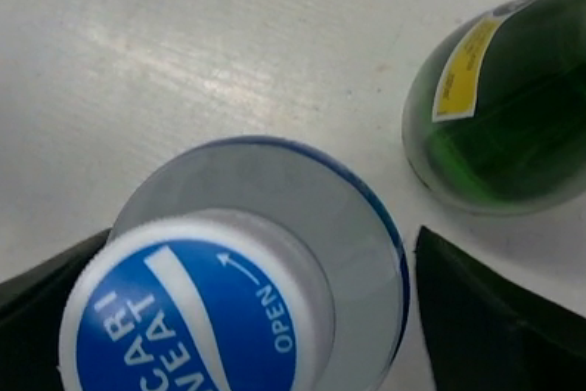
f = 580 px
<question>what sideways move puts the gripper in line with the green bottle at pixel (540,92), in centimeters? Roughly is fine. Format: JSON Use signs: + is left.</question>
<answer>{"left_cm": -6}</answer>
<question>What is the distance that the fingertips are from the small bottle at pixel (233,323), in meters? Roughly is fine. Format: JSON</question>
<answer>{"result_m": 0.09}</answer>
